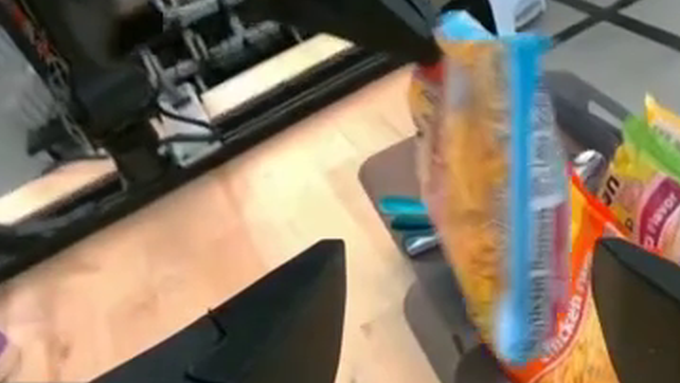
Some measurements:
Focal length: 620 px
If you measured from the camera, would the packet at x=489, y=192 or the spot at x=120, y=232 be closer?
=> the packet at x=489, y=192
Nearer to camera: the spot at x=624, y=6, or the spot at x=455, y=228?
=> the spot at x=455, y=228
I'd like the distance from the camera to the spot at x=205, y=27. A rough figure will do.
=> 230 centimetres
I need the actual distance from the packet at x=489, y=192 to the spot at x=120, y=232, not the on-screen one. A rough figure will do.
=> 56 centimetres
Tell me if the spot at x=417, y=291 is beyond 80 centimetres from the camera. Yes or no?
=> no
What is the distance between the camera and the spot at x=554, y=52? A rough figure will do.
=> 216 centimetres
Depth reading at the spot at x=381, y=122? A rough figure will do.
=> 67 centimetres
